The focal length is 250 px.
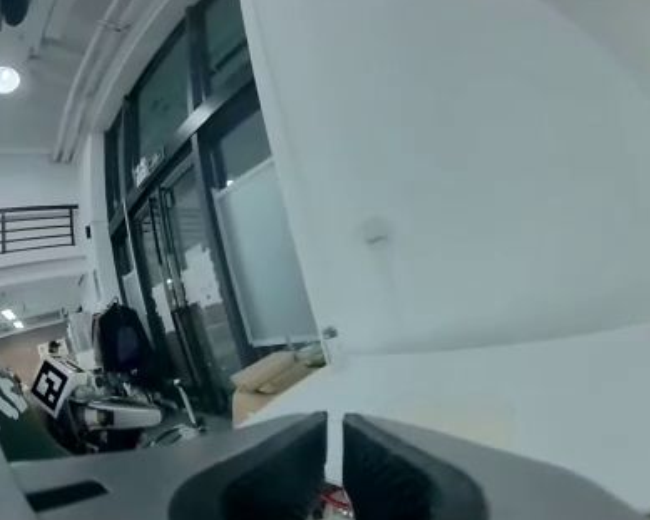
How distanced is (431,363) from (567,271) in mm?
564

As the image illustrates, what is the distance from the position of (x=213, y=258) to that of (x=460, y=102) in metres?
1.883

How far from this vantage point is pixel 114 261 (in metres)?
3.429

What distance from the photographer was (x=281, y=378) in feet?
3.306

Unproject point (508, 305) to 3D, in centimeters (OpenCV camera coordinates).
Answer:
(63.7, 14.4, 74.2)

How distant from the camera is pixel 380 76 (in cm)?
92.7

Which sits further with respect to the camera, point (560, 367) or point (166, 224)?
point (166, 224)

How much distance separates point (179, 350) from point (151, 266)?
1.085m

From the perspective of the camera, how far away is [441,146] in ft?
2.741

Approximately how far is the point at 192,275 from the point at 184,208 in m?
0.656

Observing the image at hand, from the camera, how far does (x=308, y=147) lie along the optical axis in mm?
1119

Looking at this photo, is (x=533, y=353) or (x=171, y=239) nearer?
(x=533, y=353)

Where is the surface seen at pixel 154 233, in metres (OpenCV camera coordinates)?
(-1.843, -0.322, 2.476)

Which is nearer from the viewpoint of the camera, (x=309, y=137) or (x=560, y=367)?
(x=560, y=367)

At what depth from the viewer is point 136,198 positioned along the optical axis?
2.690 m

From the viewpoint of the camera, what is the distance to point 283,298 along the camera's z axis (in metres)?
1.722

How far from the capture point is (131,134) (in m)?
3.139

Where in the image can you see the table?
[604, 378]
